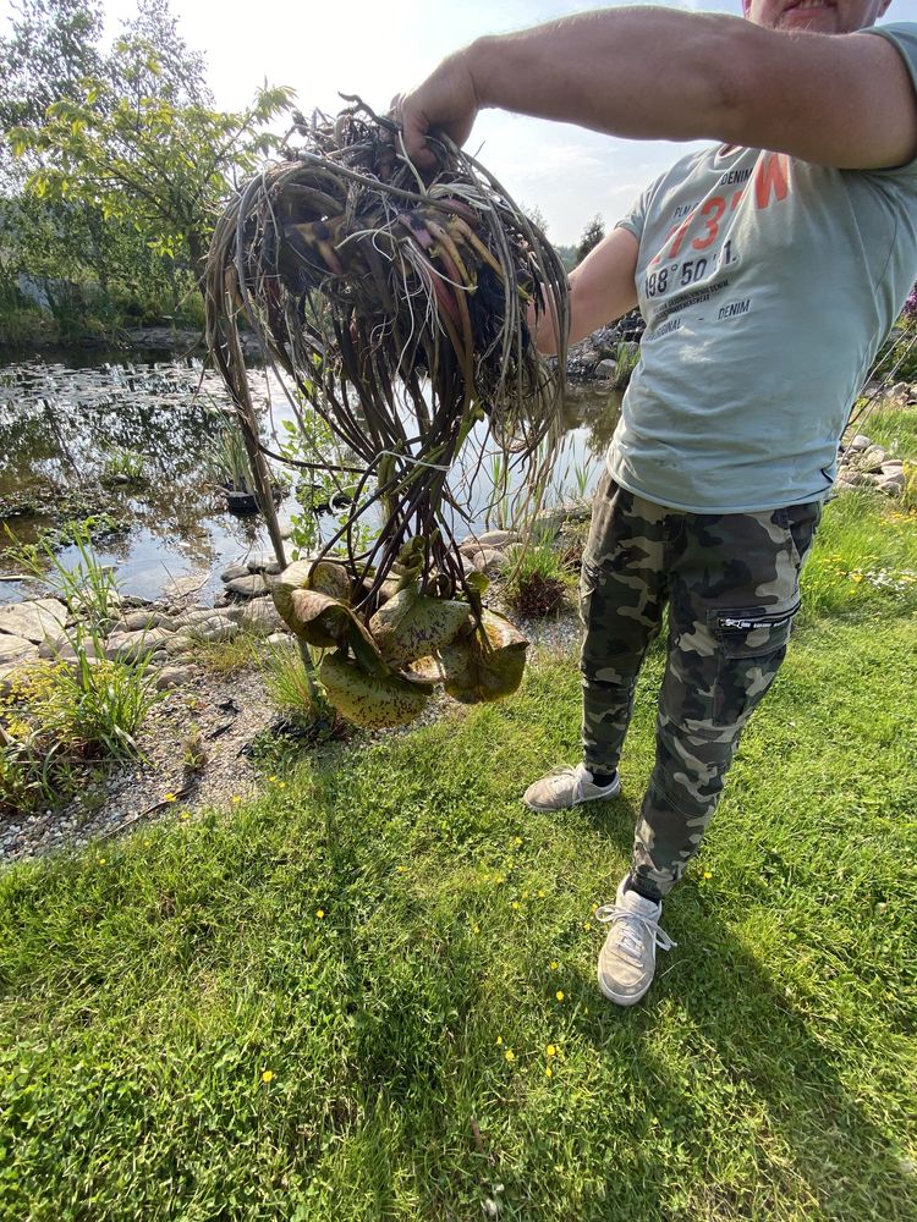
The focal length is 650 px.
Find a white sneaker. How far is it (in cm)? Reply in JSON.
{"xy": [630, 946], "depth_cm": 132.0}
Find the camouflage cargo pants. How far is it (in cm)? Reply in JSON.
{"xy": [701, 660], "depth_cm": 109.2}
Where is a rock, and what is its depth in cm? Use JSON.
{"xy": [202, 633], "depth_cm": 243.9}
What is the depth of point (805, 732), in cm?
187.3
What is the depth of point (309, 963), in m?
1.310
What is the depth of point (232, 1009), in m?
1.236
